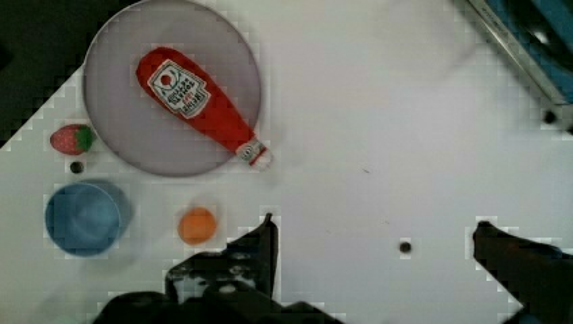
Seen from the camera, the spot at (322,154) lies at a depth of 59.2 centimeters.
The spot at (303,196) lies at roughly 58.6 centimeters from the camera.
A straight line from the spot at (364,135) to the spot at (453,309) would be 26.6 centimeters long.
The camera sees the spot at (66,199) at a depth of 56.6 centimeters.
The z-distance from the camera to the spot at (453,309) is 56.8 centimeters.
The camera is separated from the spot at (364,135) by 59.6 centimeters.
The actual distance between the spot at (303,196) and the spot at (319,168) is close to 4.6 centimeters.
